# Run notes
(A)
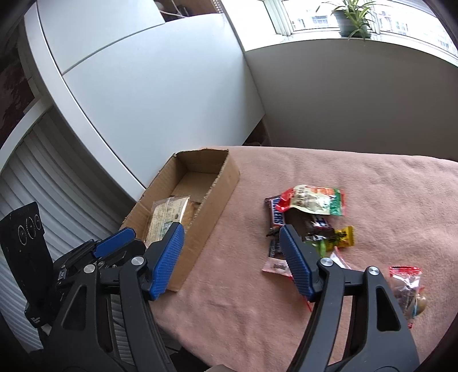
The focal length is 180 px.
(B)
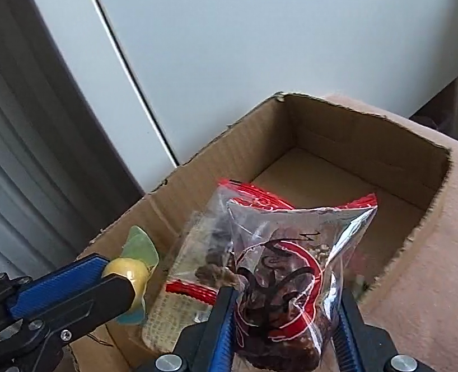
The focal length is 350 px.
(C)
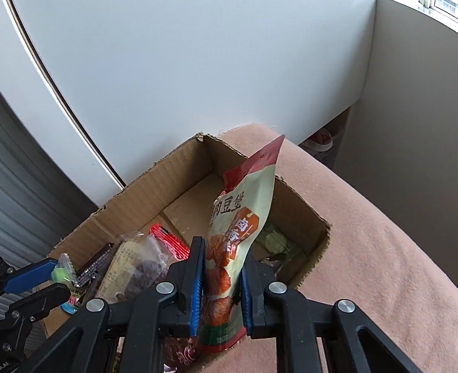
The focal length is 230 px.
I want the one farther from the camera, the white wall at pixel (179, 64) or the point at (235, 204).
white wall at pixel (179, 64)

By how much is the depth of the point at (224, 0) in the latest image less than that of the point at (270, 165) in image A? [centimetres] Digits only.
16.5

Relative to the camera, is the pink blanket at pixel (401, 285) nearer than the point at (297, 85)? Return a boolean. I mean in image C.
True

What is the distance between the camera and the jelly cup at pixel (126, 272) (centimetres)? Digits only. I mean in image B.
15.1

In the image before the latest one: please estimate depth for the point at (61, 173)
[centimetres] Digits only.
38.2

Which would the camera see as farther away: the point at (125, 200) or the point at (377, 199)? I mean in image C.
point at (377, 199)

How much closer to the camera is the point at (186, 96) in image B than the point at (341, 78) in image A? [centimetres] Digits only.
17.5

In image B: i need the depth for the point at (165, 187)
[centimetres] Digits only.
26.3

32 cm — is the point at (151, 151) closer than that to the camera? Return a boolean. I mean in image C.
True

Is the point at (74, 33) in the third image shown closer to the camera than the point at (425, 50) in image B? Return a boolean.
True

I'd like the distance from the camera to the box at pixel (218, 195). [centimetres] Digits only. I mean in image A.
28.8

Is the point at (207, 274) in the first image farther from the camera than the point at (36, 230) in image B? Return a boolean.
False

